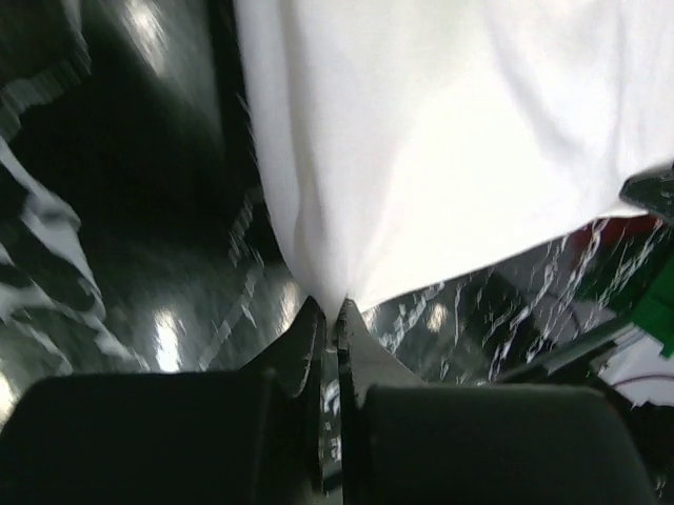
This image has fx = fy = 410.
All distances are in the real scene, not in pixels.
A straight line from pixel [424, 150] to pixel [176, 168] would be 86mm long.
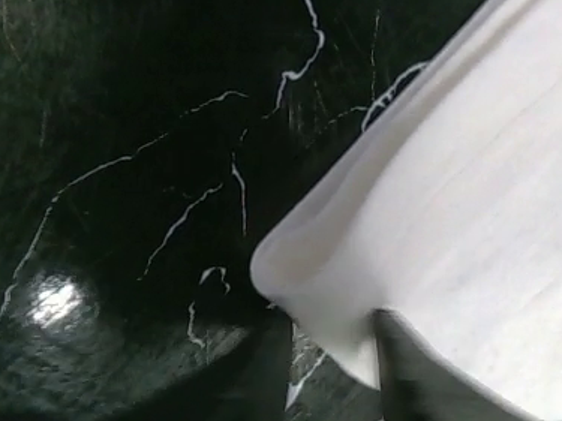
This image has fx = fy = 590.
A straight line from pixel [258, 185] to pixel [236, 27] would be 34mm long.
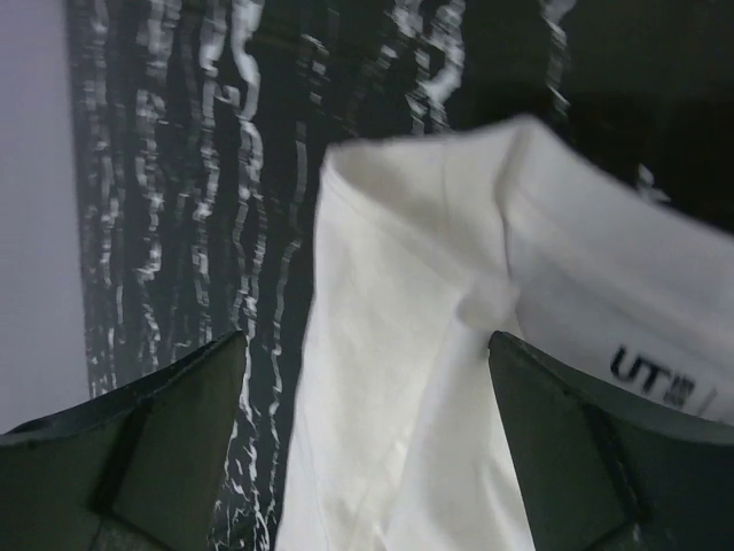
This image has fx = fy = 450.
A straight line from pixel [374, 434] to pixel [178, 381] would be 129mm long.
